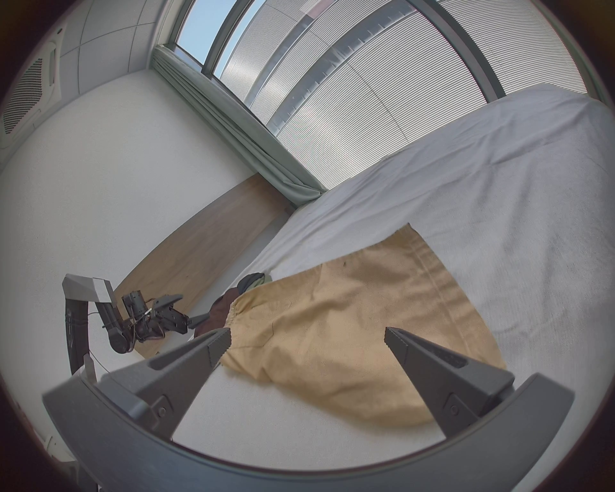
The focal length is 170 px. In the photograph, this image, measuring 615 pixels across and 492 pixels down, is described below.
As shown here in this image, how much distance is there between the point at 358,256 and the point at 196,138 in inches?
61.49

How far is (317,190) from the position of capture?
4.009 feet

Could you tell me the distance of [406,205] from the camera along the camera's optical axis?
324 mm

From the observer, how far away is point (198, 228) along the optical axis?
929 mm

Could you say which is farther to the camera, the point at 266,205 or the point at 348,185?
the point at 266,205

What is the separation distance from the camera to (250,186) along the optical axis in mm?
1234

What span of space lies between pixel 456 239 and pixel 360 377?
0.674 ft

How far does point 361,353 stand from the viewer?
0.145 meters

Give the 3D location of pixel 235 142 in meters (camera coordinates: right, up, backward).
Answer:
(-0.559, 0.821, -1.122)

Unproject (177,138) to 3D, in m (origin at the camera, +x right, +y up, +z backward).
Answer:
(-1.023, 0.854, -0.957)

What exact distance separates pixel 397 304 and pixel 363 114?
3.592ft

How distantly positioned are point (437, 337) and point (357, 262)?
0.175m

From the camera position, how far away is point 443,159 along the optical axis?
0.341 metres

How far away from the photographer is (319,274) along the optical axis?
32.0cm

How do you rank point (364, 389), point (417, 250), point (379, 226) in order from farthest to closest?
point (379, 226)
point (417, 250)
point (364, 389)

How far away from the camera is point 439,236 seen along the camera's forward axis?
0.661 feet

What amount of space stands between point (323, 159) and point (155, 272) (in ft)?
4.225

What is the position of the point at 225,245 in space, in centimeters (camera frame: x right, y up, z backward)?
(-52.1, 0.6, -100.7)

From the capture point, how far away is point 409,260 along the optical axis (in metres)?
0.208

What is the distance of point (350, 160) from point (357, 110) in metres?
0.336

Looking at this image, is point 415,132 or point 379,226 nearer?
point 379,226

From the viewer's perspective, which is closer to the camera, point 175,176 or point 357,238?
point 357,238

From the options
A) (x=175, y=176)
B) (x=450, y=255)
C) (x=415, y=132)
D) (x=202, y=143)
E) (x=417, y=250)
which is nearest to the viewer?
(x=450, y=255)
